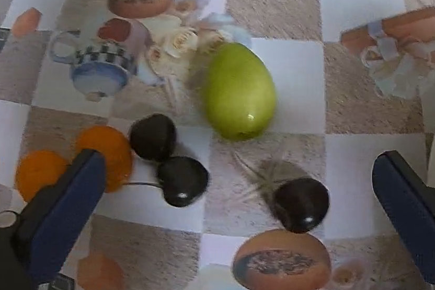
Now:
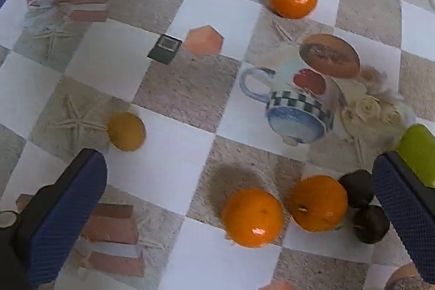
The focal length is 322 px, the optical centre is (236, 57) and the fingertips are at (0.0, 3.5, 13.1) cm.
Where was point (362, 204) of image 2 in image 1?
[162, 156]
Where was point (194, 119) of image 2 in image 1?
[15, 96]
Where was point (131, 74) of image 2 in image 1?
out of view
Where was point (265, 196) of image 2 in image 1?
[45, 155]
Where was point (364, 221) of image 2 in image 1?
[162, 176]
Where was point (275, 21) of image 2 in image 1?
out of view
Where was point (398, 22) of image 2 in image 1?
out of view
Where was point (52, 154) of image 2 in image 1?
out of view
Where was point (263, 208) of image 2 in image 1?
[37, 167]
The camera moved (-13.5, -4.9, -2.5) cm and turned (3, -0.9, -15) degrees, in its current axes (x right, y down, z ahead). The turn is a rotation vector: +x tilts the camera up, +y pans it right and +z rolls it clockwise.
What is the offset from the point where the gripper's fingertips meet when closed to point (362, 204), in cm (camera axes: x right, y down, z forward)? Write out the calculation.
In image 1: (162, 156)
Lens distortion: too large to triangulate
Estimated depth: about 18.4 cm
Right of the camera: about 8.3 cm
Down from the camera: about 9.7 cm
From the fingertips = (right, down, depth) - fingertips = (8.3, 9.7, 18.4) - (0.0, 3.5, 13.1) = (8.3, 6.2, 5.3) cm
Between the fingers? no
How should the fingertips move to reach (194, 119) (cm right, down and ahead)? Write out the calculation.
In image 1: (15, 96)
Lens distortion: too large to triangulate
Estimated depth: about 22.5 cm
Right of the camera: about -3.0 cm
Down from the camera: about 4.5 cm
From the fingertips = (right, down, depth) - fingertips = (-3.0, 4.5, 22.5) - (0.0, 3.5, 13.1) = (-3.0, 1.0, 9.4) cm
Between the fingers? no
